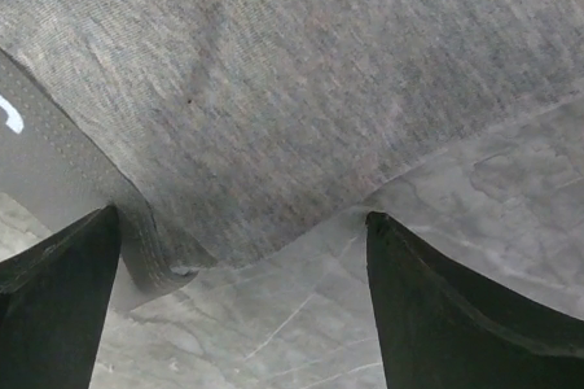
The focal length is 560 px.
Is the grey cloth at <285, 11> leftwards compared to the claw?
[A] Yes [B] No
B
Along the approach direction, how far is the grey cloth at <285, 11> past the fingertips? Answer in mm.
20mm
